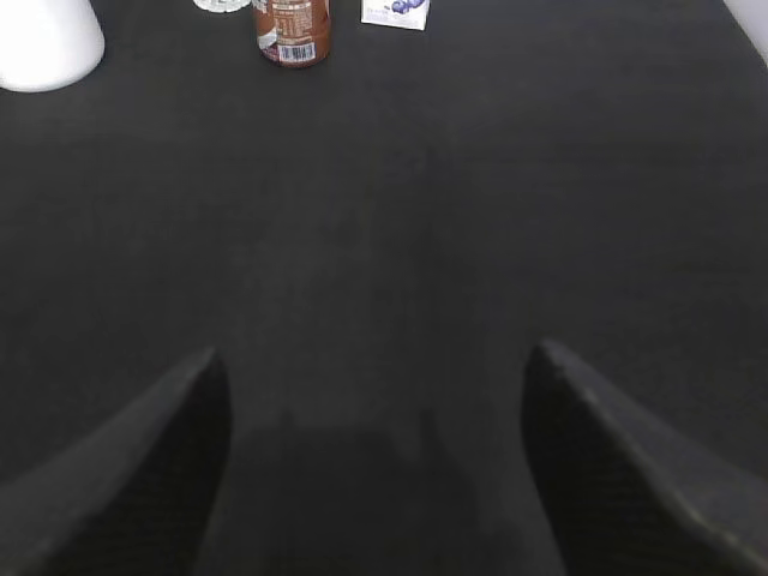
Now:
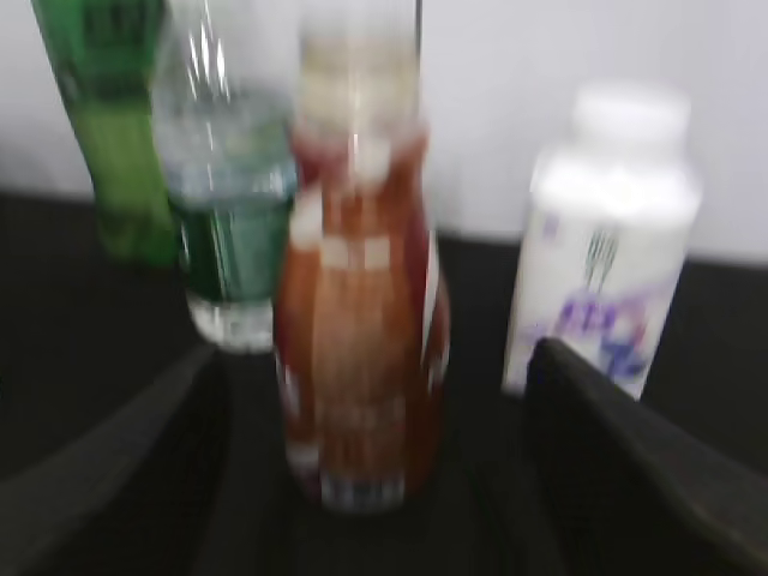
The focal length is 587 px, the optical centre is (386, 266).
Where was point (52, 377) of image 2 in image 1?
[148, 36]
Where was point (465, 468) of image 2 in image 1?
[340, 53]
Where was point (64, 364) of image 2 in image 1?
[150, 31]
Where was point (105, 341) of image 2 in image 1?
[165, 22]
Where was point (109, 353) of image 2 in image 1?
[171, 26]
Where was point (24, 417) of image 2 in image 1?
[144, 50]
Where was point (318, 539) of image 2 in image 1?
[285, 75]
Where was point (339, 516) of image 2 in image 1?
[291, 70]
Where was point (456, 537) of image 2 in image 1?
[336, 71]
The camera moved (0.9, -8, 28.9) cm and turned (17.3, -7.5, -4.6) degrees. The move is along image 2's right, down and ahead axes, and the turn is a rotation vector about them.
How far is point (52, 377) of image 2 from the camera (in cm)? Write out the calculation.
Same point in image 1: (148, 36)
Lens distortion: small
Without the rotation = (148, 36) rotated by (-17.3, 7.5, 4.6) degrees = (257, 216)
Shift in x = 257 - 52 = 205 px
Pixels from centre = 257 - 386 = -129 px
Depth = (focal length * move right - pixels from centre * move ahead) / shift = (587 * 0.9 - (-129) * 28.9) / 205 = (528.3 - (-3728.1)) / 205 = 4256.4 / 205 = 20.8 cm
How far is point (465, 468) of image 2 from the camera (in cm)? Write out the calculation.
Same point in image 1: (340, 53)
Lens distortion: small
Without the rotation = (340, 53) rotated by (-17.3, 7.5, 4.6) degrees = (427, 239)
Shift in y = 239 - 468 = -229 px
Pixels from centre = 239 - 266 = -27 px
Depth = (focal length * move down - pixels from centre * move ahead) / shift = (587 * (-8) - (-27) * 28.9) / (-229) = (-4696 - (-780.3)) / (-229) = -3915.7 / (-229) = 17.1 cm
